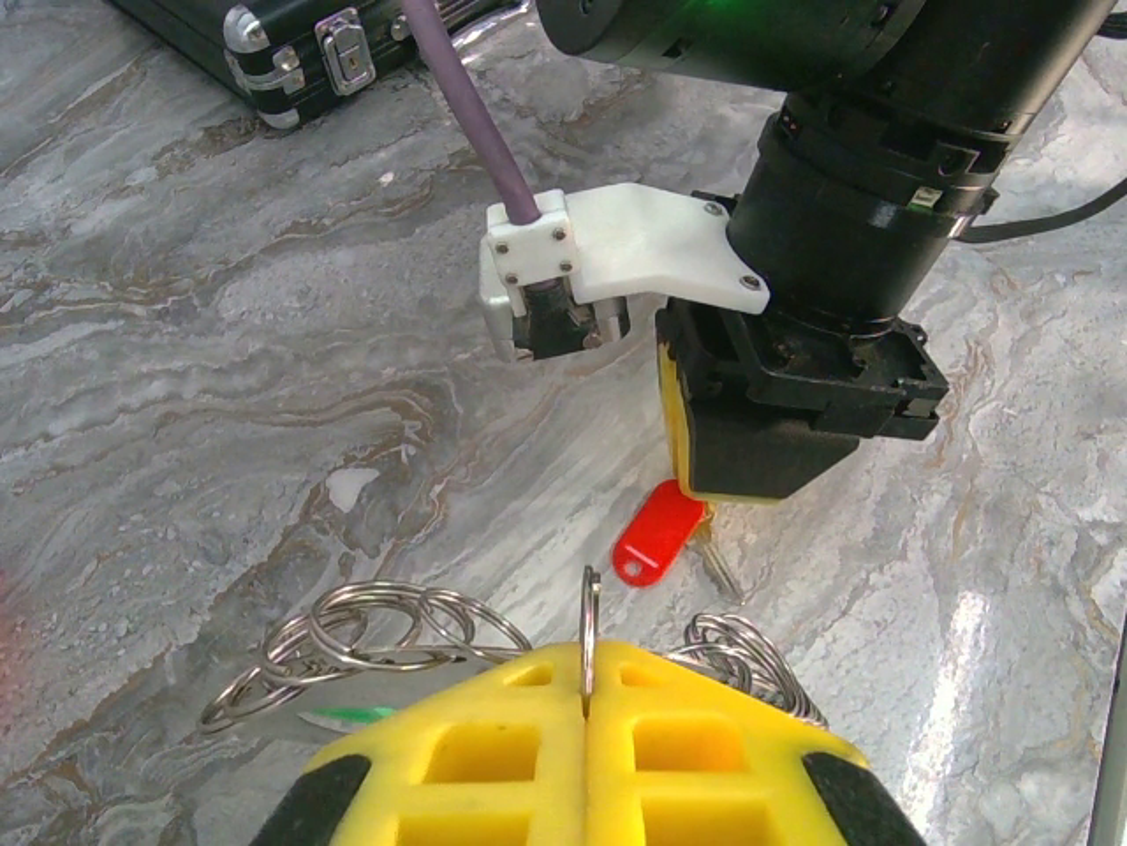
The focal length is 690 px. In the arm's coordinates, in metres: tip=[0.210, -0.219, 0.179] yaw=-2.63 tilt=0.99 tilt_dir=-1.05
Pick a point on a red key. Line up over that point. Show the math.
Red key: pixel (671, 519)
Spot straight below the gripper: (587, 778)
Error right in the image ≈ 0.034 m
Error up in the image ≈ 0.091 m
Image right, in the arm's axes = (cos(yaw), sin(yaw)) = (cos(-2.63), sin(-2.63)) = (-0.872, -0.490)
Image up, in the arm's axes = (-sin(yaw), cos(yaw)) = (0.490, -0.872)
Move = error right * image right + error up * image up = 0.034 * (-0.872, -0.490) + 0.091 * (0.490, -0.872) = (0.015, -0.096) m
New position = tip + move = (0.210, -0.219) + (0.015, -0.096) = (0.225, -0.315) m
Length of the move = sqrt(0.015^2 + (-0.096)^2) = 0.097 m
Already lined up (within 0.02 m)? 0.097 >= 0.02, so no
